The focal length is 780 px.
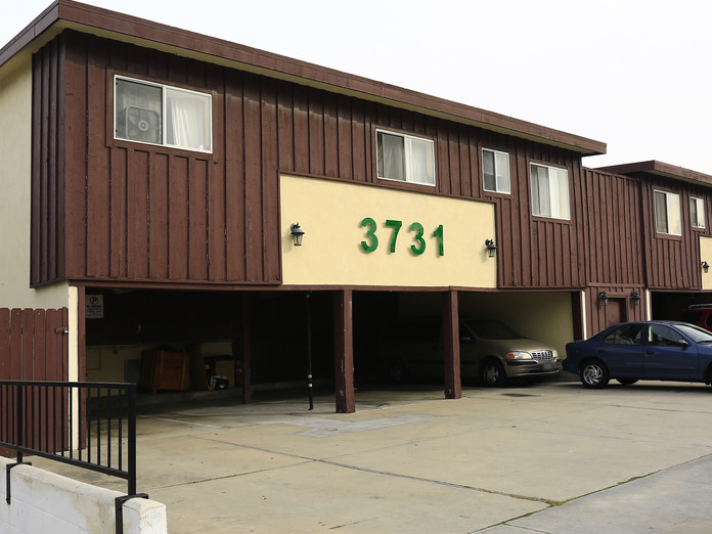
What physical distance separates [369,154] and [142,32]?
5.13m

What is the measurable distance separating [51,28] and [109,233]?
2915 mm

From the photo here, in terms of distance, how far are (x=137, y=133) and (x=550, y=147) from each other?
11.2m

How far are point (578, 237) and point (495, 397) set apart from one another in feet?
18.2

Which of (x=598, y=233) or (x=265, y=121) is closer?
(x=265, y=121)

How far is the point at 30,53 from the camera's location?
1144 cm

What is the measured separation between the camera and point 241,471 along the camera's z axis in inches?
349

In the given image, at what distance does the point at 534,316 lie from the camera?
21.1 metres

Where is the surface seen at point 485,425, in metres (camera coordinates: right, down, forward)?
(1.98, 2.42, 12.14)

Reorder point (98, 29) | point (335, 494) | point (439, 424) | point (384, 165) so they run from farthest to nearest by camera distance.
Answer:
1. point (384, 165)
2. point (439, 424)
3. point (98, 29)
4. point (335, 494)

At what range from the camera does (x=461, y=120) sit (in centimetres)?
1630

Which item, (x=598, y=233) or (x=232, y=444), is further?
(x=598, y=233)

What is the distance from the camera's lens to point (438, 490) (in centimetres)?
762

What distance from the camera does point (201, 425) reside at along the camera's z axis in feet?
42.9

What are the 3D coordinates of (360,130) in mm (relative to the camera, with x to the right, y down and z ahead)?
(83, -2560, 14526)

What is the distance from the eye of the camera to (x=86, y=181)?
34.8 ft

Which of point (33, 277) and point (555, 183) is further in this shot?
point (555, 183)

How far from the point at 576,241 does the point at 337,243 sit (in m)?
8.27

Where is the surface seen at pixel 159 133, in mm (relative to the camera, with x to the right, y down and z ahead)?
(-2961, -2007, 11536)

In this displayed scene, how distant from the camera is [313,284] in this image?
1350cm

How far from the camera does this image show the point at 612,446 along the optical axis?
993 cm

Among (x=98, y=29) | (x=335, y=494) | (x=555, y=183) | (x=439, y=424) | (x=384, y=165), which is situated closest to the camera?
(x=335, y=494)

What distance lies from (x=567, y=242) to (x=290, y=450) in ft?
37.5
